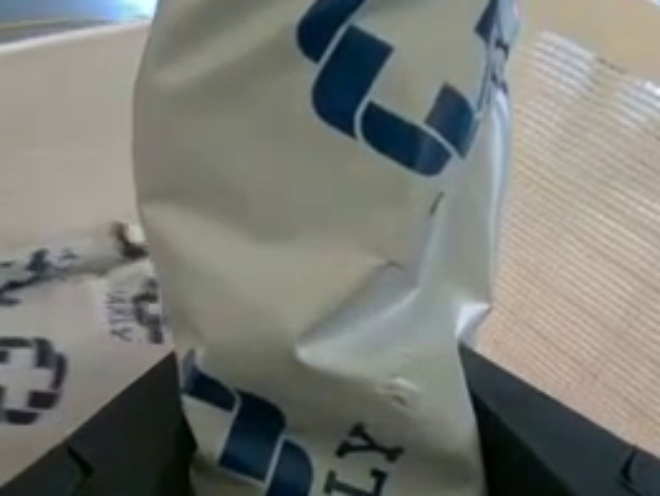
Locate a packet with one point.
[324, 158]
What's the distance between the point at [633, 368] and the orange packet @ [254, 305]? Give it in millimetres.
I don't see an orange packet.
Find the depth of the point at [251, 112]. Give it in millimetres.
82 mm
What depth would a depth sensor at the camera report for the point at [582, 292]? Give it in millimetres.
360 mm
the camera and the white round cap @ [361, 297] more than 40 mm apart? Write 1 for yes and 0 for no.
I can't answer that: there isn't a white round cap in the photo.
